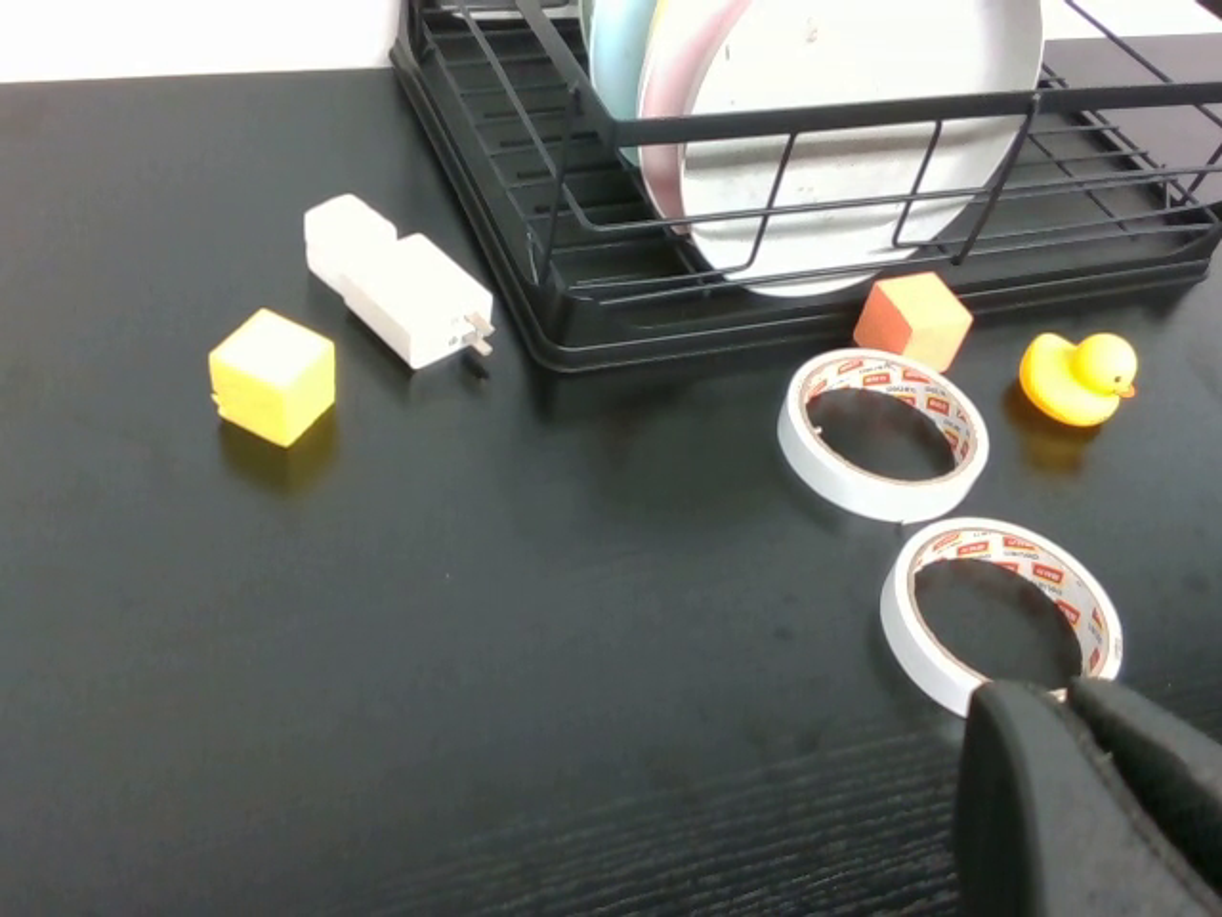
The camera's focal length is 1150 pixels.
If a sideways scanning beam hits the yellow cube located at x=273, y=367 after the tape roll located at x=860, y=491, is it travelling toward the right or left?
left

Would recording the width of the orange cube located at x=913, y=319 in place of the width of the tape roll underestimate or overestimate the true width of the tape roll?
underestimate

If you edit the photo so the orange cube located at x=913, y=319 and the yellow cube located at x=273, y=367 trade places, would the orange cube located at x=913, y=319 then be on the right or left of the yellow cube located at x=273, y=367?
left

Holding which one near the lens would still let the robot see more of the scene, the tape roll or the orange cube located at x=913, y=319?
the orange cube

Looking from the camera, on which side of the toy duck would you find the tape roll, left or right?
left

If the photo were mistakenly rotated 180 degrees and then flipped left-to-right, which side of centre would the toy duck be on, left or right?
right

